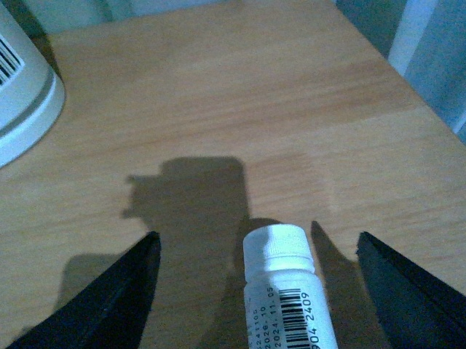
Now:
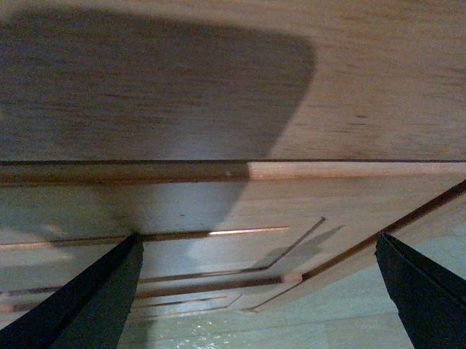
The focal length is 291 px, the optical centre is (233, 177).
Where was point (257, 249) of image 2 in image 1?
out of view
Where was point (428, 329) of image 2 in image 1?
on the gripper
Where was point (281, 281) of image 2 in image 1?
out of view
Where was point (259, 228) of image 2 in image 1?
out of view
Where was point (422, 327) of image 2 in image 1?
on the gripper
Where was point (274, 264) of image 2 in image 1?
out of view
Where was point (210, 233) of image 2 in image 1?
out of view
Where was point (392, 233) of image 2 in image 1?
on the gripper
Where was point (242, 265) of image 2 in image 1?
out of view
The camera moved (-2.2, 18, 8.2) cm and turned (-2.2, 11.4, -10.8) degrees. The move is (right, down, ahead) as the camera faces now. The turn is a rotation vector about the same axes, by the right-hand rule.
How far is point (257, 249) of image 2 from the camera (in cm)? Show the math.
Same point in image 1: out of view, so can't triangulate
Estimated depth ≈ 13.3 cm
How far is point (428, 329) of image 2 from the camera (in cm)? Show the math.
Same point in image 1: it moves with the camera, so can't triangulate
Estimated depth ≈ 7.8 cm
